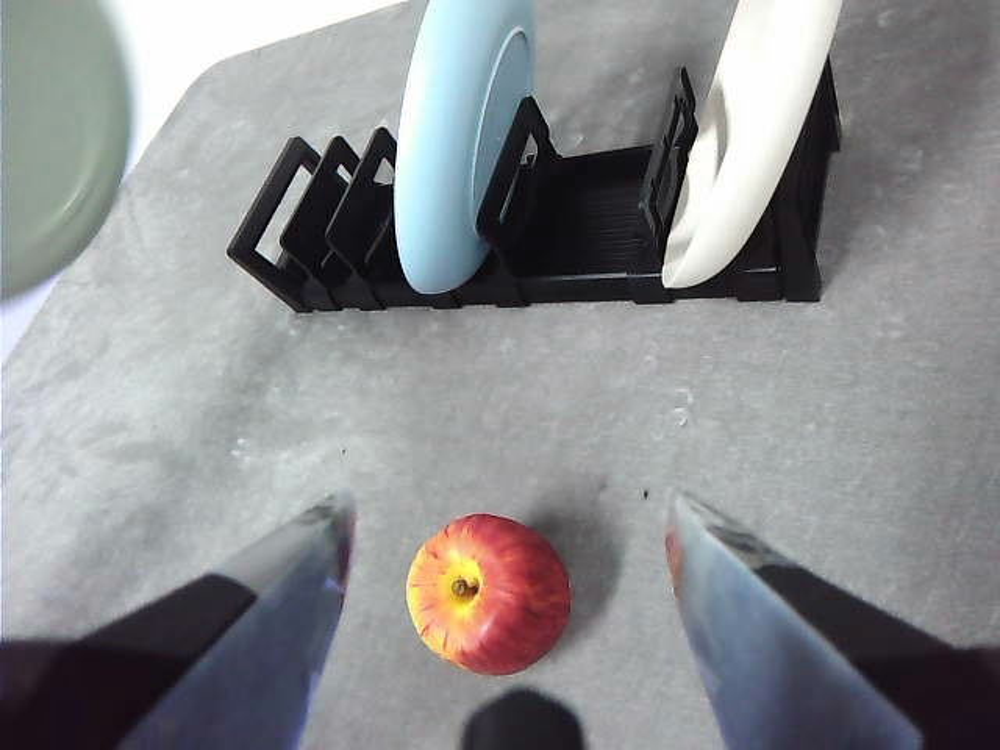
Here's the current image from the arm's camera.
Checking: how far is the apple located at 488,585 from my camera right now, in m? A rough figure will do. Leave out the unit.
0.31
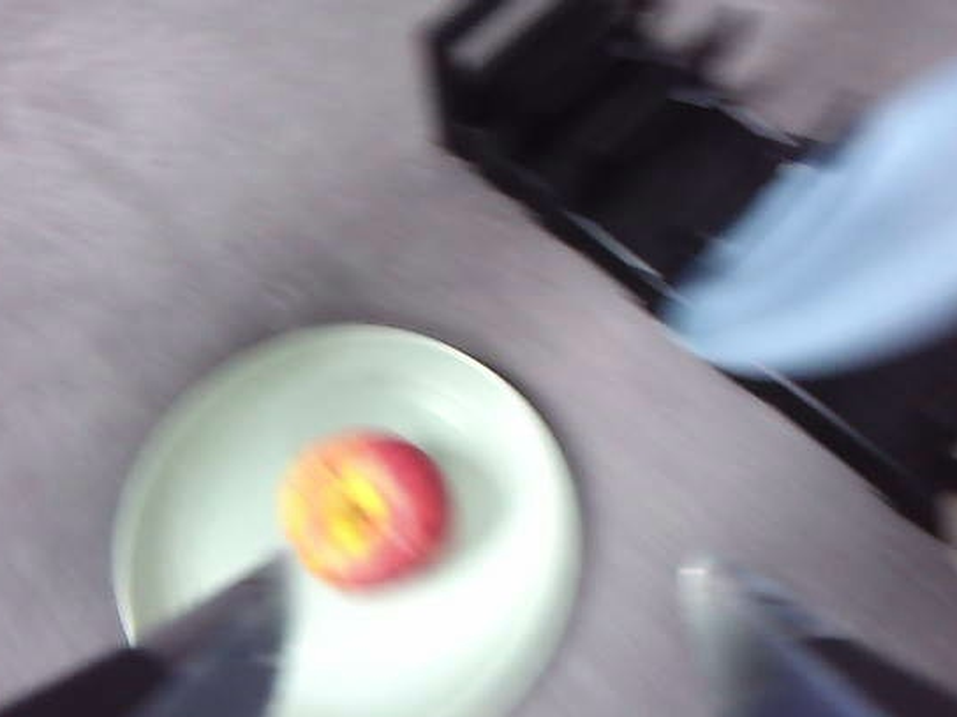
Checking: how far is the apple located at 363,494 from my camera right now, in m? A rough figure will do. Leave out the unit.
0.33
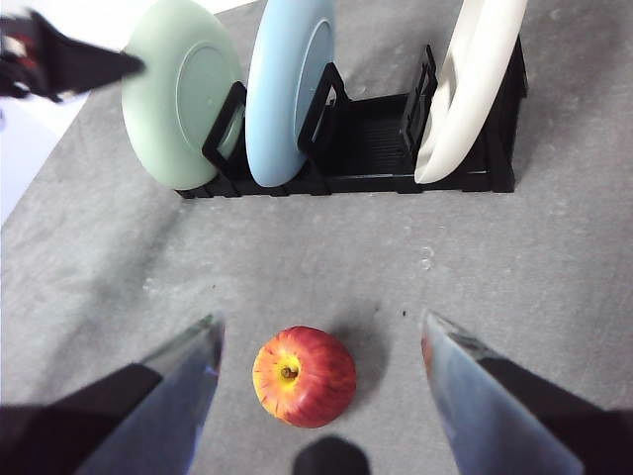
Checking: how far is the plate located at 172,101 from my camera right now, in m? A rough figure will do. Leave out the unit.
0.43
